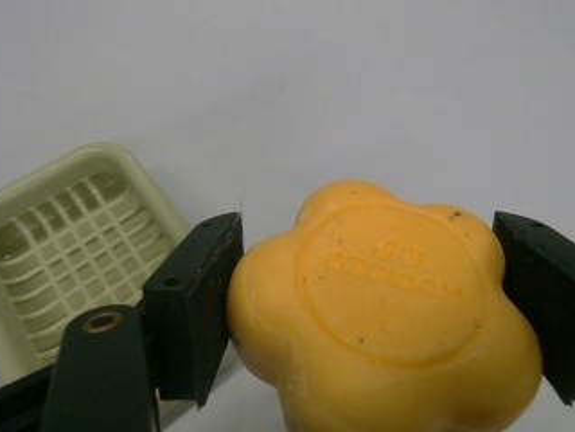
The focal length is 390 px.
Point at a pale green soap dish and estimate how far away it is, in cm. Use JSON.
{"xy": [60, 243], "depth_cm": 18.2}
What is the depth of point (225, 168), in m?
0.223
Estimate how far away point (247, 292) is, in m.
0.075
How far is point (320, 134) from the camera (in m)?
0.236
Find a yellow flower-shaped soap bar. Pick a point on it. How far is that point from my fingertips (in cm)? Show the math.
Where the fingertips would meet: at (358, 242), depth ≈ 11.4 cm
Yellow flower-shaped soap bar: at (380, 328), depth ≈ 6.8 cm
Forward = object depth - fingertip depth = 6.8 - 11.4 = -4.6 cm
Right of the fingertips ≈ 0.0 cm
Down from the fingertips ≈ 1.2 cm
Distance = √(forward² + right² + down²) = √((-4.6)² + 0.0² + 1.2²) = 4.8 cm
